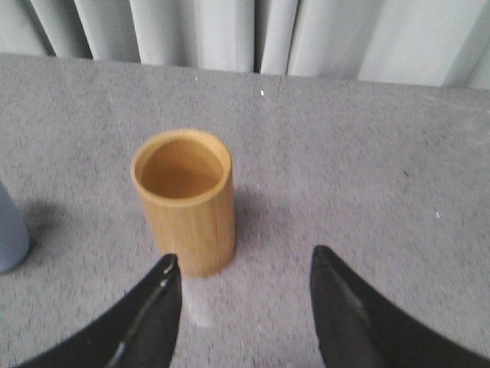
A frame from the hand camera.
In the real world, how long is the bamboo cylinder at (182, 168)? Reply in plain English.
13.8 cm end to end.
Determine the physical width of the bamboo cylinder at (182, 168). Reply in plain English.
7.4 cm
